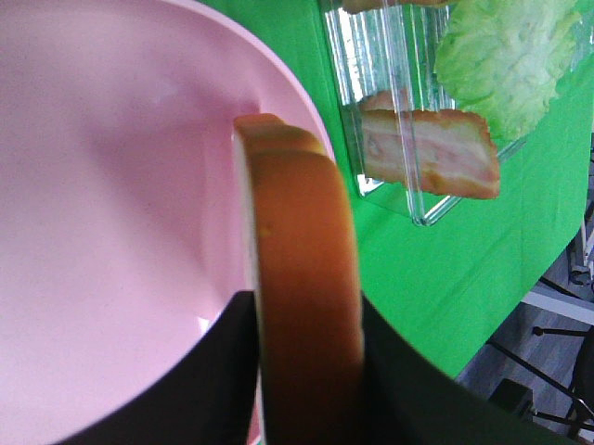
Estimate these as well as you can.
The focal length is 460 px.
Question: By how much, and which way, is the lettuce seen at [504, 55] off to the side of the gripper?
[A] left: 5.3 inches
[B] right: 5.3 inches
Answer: B

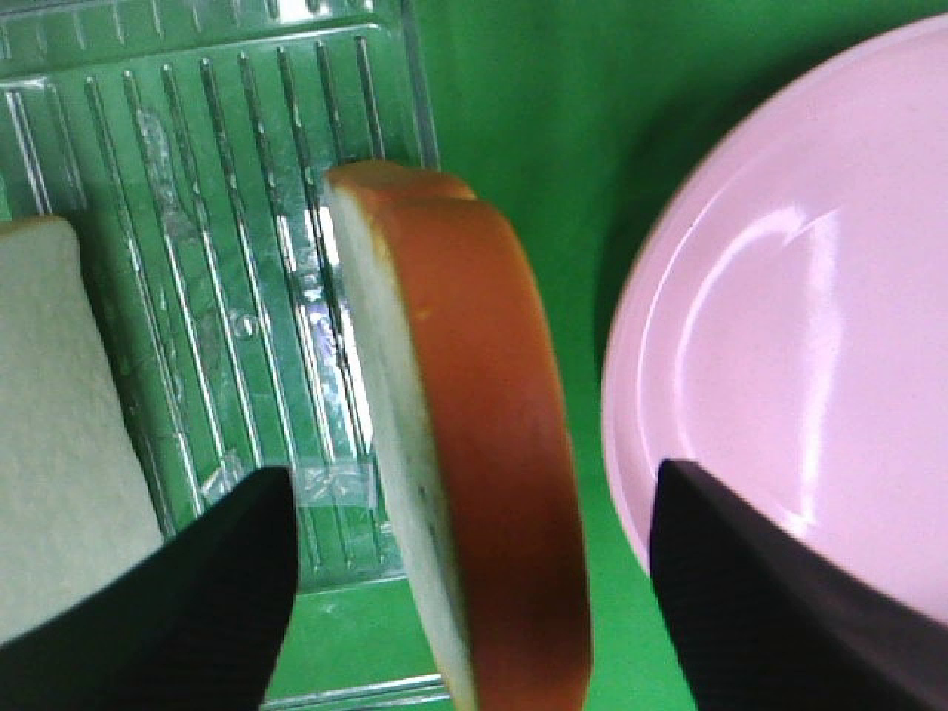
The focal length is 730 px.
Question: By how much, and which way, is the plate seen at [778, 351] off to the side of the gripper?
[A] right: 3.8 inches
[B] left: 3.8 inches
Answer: A

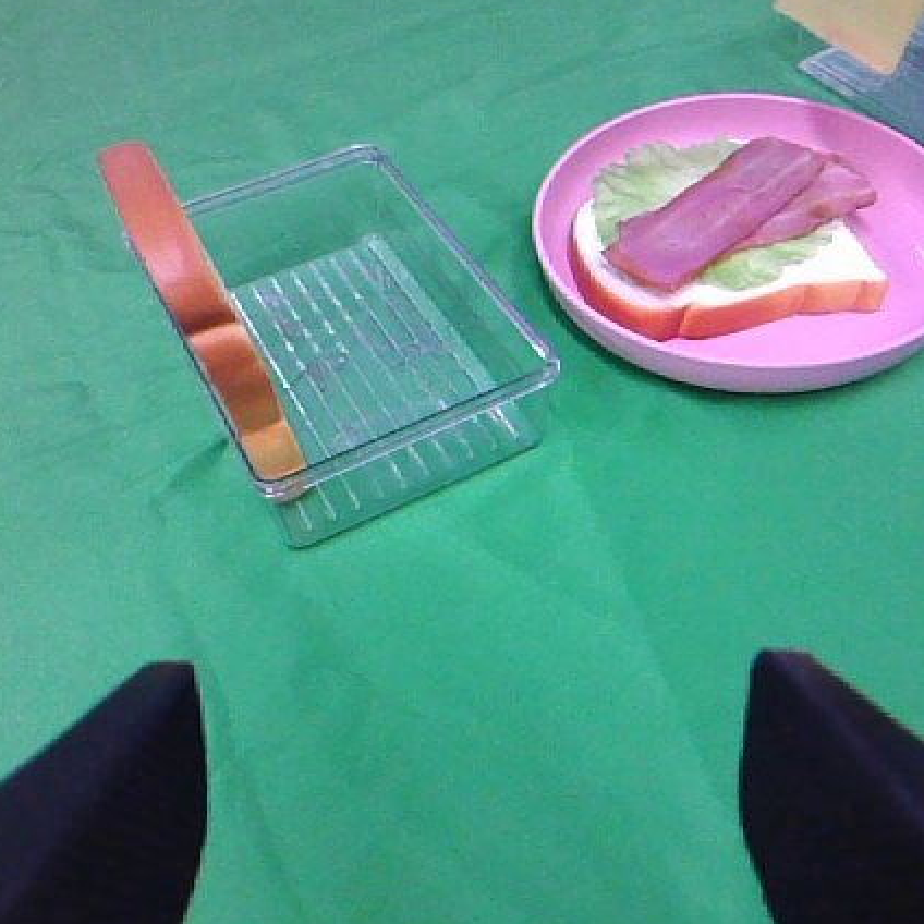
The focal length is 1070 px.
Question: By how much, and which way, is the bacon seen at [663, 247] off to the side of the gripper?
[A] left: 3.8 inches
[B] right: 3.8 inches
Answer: B

